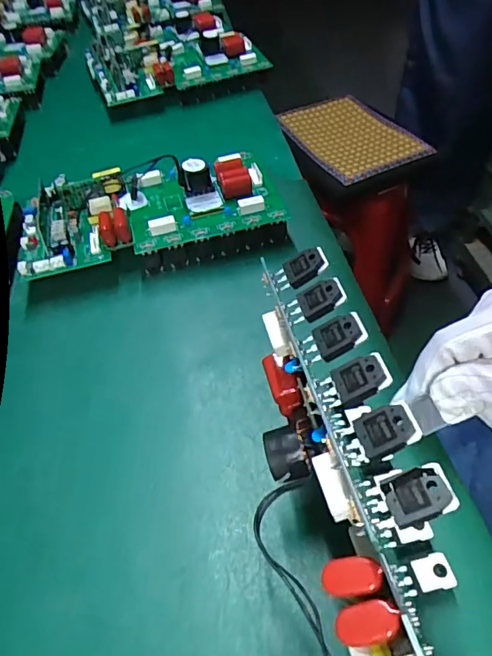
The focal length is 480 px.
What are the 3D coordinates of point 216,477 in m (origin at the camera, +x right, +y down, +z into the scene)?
(-0.018, 0.090, 0.289)

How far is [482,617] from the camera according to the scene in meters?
0.232

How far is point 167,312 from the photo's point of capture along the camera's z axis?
38.7 cm

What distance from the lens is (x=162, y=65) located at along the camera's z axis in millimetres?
620

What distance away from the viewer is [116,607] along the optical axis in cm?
24.8

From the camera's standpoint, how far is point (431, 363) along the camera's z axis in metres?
0.267

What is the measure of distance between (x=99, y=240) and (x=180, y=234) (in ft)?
0.218

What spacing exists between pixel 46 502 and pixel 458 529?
9.20 inches

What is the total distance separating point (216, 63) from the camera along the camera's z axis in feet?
2.121

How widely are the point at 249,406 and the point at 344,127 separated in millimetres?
898

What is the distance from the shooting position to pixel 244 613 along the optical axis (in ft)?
0.792

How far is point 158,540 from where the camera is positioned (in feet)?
0.876

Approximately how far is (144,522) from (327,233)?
290mm

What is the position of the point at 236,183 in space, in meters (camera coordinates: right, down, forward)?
(-0.008, -0.128, 0.424)

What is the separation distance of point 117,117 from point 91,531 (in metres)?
0.537

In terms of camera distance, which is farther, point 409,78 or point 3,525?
point 409,78

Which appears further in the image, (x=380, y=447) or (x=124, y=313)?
(x=124, y=313)

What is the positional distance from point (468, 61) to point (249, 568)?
3.875ft

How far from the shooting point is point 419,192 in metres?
1.044

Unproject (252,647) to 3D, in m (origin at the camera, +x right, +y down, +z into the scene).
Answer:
(0.003, 0.154, 0.231)

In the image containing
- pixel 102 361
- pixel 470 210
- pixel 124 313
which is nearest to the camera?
pixel 102 361

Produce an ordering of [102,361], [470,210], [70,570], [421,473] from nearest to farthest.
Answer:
[421,473] → [70,570] → [102,361] → [470,210]
